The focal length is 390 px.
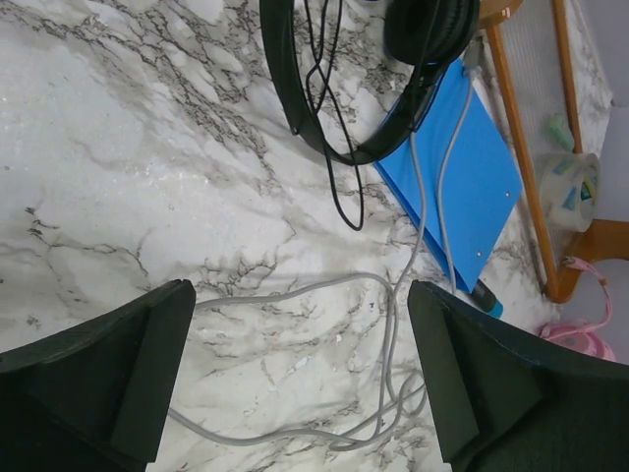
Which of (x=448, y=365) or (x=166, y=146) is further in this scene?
(x=166, y=146)

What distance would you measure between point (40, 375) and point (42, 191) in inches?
5.82

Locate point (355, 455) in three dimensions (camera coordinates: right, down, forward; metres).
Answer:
(0.037, 0.211, 0.376)

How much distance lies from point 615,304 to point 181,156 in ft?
2.72

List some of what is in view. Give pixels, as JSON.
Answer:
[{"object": "grey cable", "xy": [296, 292]}]

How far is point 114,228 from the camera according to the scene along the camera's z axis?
0.20 m

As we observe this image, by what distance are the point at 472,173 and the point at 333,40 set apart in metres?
0.21

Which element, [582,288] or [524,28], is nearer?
[524,28]

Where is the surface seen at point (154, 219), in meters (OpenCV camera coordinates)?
(-0.092, -0.012, 0.217)

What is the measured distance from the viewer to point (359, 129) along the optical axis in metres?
0.31

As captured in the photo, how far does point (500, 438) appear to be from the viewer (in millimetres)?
76

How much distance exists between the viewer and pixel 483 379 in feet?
0.28

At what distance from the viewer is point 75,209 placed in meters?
0.19

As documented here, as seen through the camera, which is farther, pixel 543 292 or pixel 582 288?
pixel 582 288

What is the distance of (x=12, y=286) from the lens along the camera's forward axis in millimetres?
179

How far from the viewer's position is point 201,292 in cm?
24.3

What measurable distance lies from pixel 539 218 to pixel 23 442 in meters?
0.59

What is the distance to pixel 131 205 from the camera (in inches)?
8.18
